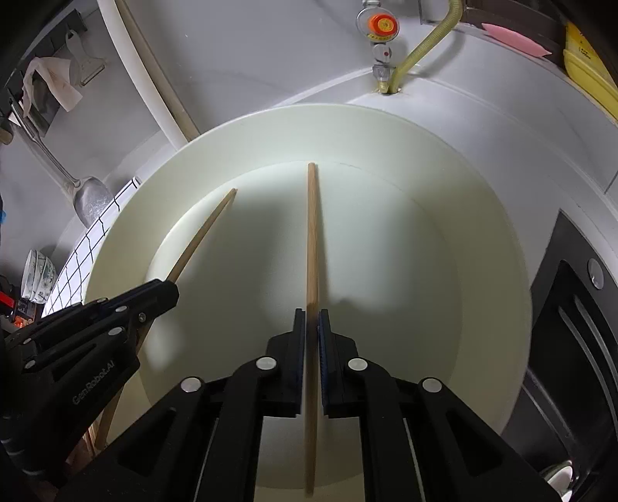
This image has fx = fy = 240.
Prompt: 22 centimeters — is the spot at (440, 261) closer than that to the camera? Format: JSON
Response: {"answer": true}

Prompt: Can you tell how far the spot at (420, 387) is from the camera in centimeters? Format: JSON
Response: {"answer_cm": 6.2}

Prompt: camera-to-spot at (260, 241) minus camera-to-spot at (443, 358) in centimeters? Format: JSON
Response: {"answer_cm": 6.5}

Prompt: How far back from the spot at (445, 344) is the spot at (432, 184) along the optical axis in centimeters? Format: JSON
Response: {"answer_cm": 2.1}

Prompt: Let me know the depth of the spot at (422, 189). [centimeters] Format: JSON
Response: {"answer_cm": 15.0}

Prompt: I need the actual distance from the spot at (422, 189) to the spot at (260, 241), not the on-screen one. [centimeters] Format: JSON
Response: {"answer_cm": 12.6}

